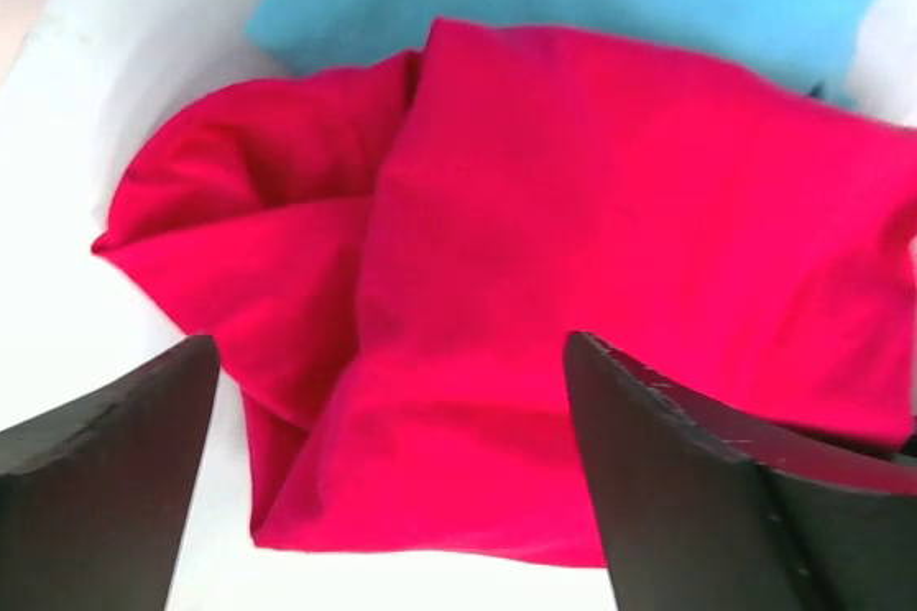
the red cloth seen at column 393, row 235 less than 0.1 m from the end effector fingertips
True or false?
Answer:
True
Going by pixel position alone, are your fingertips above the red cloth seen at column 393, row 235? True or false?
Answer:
False
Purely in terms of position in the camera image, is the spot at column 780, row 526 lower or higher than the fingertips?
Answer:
Lower
